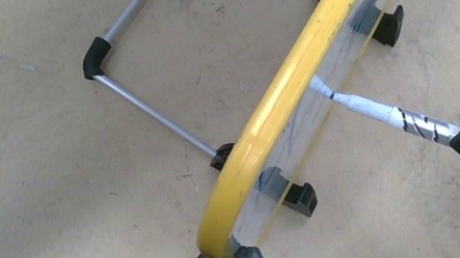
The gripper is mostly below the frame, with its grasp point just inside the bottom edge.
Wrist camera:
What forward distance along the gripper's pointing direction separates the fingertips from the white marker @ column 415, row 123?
Along the gripper's pointing direction, the white marker @ column 415, row 123 lies ahead of the fingertips by 74 millimetres.
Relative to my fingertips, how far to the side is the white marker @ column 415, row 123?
The TCP must translate sideways to align with the white marker @ column 415, row 123, by 81 millimetres right.
